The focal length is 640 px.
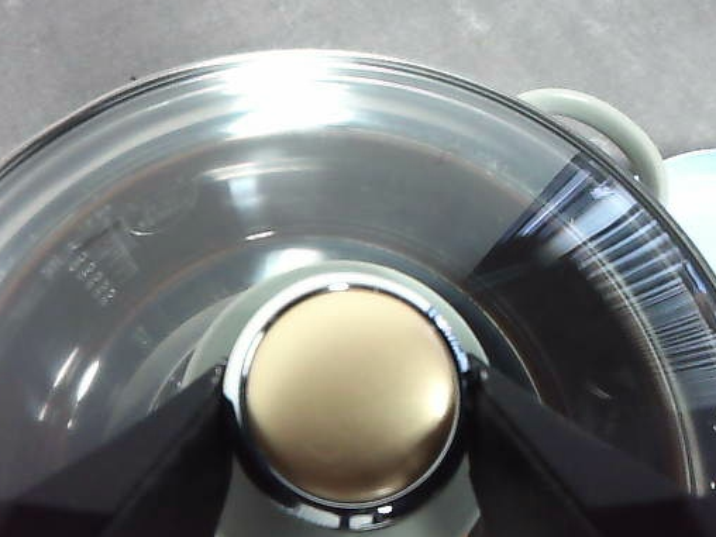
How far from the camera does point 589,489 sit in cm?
8.3

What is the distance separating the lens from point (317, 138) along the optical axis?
0.21m

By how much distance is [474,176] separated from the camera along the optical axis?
207 mm

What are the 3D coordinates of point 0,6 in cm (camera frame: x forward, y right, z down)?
(37.6, -21.3, -15.6)

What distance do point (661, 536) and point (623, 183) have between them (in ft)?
0.49

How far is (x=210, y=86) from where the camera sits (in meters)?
0.20

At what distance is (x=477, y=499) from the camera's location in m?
0.13

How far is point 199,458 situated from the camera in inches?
4.23

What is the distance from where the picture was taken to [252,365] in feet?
0.36

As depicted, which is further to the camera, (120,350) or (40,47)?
(40,47)

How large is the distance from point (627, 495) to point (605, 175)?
0.458ft

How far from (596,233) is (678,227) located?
2.3 centimetres

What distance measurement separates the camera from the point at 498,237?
208mm

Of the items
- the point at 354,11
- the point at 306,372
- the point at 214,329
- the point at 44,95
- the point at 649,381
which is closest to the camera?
the point at 306,372

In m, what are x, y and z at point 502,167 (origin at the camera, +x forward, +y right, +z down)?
(0.206, 0.046, -0.033)

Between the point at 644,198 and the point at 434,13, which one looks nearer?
the point at 644,198

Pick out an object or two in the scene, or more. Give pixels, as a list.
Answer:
- domed glass lid (171,250)
